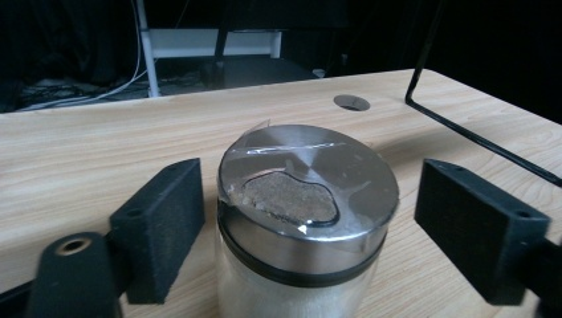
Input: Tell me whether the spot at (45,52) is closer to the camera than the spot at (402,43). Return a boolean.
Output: False
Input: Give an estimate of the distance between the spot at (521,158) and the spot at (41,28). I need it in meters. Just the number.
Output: 1.89
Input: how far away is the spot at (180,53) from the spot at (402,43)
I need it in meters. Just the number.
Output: 1.08
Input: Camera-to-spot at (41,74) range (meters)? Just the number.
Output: 1.47
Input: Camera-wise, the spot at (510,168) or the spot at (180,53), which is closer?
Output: spot at (510,168)
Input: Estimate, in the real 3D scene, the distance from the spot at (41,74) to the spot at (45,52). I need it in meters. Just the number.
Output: 0.12
